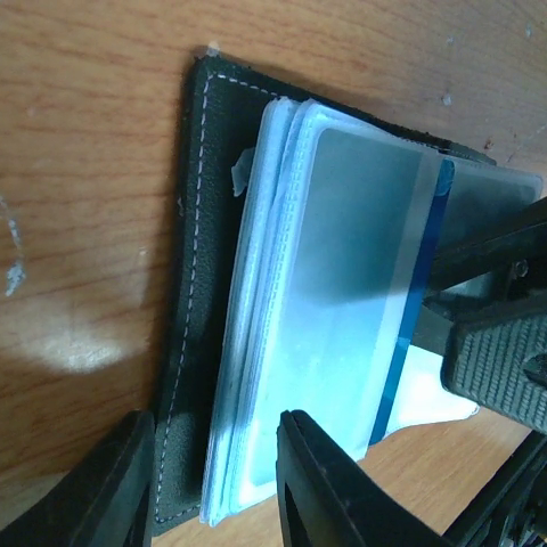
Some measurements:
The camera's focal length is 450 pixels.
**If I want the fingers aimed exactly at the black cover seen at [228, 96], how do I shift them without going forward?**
right: 2 mm / up: 67 mm

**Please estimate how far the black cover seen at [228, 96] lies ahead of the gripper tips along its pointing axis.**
around 20 mm

